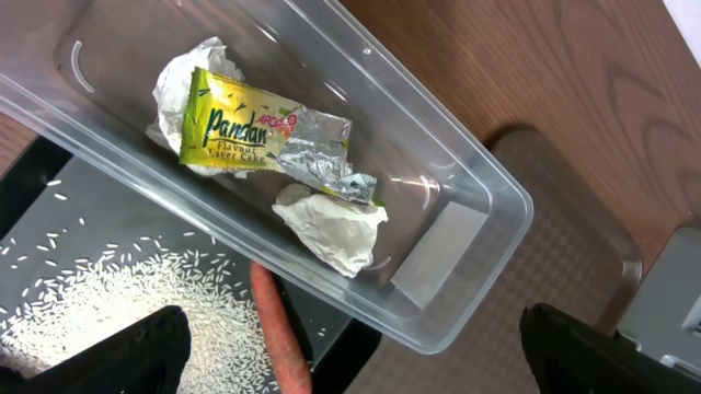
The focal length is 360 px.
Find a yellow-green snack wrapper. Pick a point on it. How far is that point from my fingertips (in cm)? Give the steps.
Where the fingertips would meet: pixel (349, 323), depth ≈ 9.5 cm
Yellow-green snack wrapper: pixel (239, 122), depth ≈ 22.4 cm
Ahead = object depth − fingertip depth = 22.4 − 9.5 = 12.9 cm
Right of the fingertips ≈ -7.1 cm
Down from the fingertips ≈ -8.1 cm
Distance = √(ahead² + right² + down²) = √(12.9² + (-7.1)² + (-8.1)²) = 16.8 cm
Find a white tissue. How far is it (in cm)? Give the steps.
Location: (332, 223)
Opposite edges: (273, 208), (374, 245)
Apparent span = √((374 − 273)² + (245 − 208)²) = 108 px
True span ≈ 8.1 cm
Distance from the camera = focal length × true span ÷ apparent span = 360 × 8.1 ÷ 108 = 27.0 cm
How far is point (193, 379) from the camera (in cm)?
28.4
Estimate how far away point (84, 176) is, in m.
0.235
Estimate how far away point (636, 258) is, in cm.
44.3
